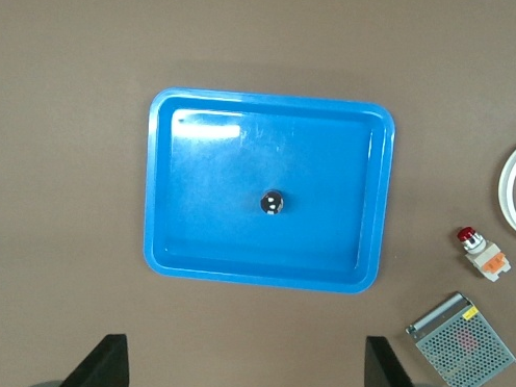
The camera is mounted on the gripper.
> If the gripper moves 100 centimetres in the direction it points, is it still short of the blue tray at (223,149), or not?
no
> The blue tray, left or right of the fingertips, and how much?
6.0 centimetres to the left, approximately.
